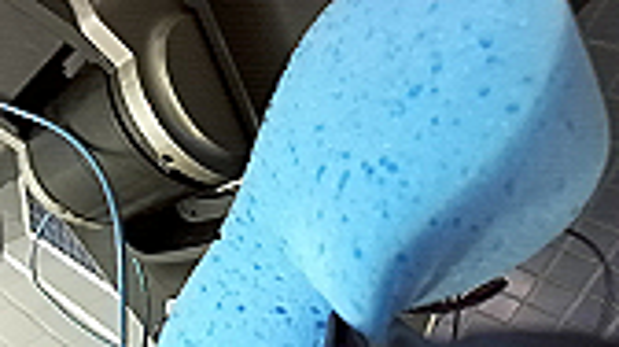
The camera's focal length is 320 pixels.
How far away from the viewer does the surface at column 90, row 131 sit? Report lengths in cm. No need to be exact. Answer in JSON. {"value_cm": 20}
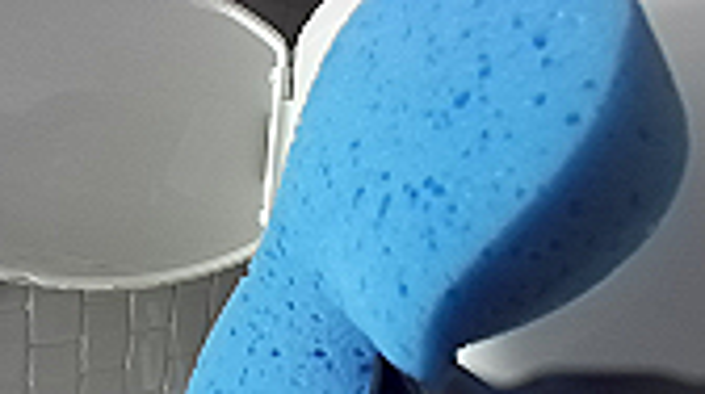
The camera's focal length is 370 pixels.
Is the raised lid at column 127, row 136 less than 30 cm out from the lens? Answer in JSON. {"value": false}
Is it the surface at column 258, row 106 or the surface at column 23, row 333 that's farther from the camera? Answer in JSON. {"value": "surface at column 23, row 333"}
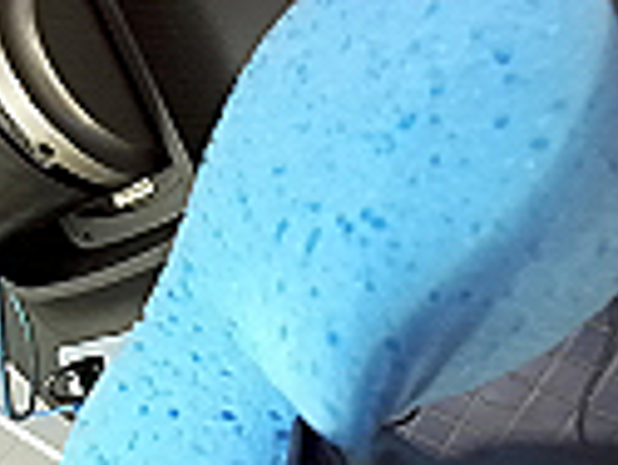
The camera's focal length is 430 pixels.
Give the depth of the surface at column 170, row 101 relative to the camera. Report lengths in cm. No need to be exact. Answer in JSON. {"value_cm": 22}
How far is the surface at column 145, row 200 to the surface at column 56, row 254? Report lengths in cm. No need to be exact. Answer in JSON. {"value_cm": 9}
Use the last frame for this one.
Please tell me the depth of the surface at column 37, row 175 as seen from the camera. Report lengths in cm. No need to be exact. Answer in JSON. {"value_cm": 20}
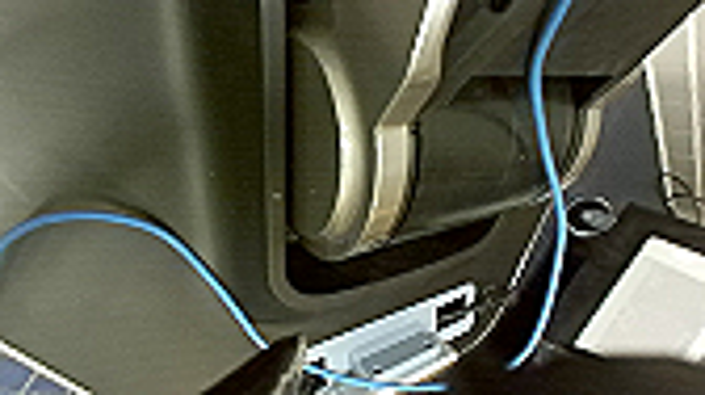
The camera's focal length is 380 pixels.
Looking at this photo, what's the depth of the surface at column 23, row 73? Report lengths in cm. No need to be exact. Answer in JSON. {"value_cm": 15}
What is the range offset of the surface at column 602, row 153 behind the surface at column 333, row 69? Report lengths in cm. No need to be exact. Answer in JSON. {"value_cm": 101}
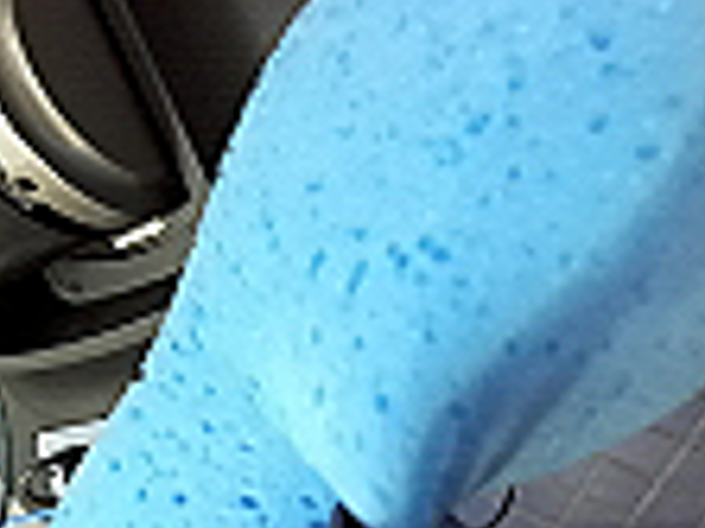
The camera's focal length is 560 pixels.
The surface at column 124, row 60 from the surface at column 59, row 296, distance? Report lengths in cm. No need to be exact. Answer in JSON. {"value_cm": 20}
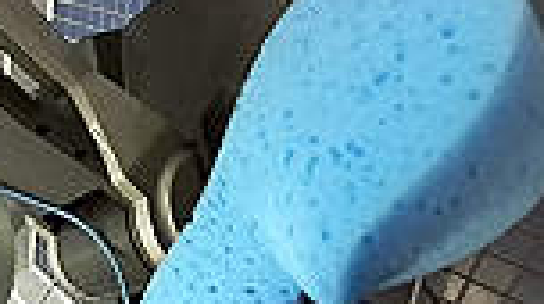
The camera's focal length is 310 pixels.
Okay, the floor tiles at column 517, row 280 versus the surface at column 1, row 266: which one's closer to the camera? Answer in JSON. {"value": "floor tiles at column 517, row 280"}
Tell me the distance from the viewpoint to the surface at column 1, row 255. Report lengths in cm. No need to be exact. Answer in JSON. {"value_cm": 53}
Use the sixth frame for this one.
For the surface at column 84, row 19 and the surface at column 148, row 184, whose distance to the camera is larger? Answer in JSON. {"value": "surface at column 84, row 19"}
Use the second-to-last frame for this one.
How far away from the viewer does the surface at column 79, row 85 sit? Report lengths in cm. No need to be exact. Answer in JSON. {"value_cm": 19}
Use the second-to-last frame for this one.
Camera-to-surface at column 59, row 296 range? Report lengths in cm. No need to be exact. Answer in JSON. {"value_cm": 34}
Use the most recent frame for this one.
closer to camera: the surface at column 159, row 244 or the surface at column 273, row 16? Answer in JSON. {"value": "surface at column 159, row 244"}
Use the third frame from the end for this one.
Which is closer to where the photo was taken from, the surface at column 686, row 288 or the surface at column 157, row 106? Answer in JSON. {"value": "surface at column 157, row 106"}
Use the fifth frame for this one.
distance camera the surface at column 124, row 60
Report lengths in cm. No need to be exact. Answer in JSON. {"value_cm": 21}
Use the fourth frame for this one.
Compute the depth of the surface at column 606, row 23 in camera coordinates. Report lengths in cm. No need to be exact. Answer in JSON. {"value_cm": 15}
